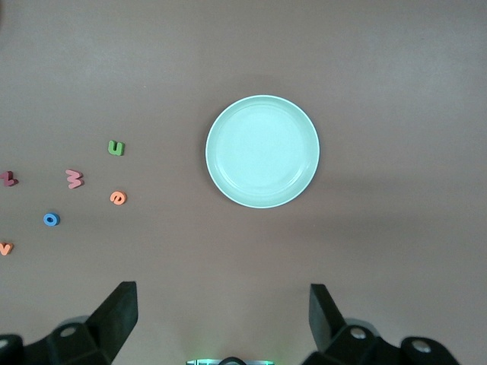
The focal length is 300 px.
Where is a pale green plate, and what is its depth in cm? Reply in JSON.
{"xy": [262, 150], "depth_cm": 53.4}
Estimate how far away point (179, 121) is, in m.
0.521
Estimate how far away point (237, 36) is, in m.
0.489
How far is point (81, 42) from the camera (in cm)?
48.6
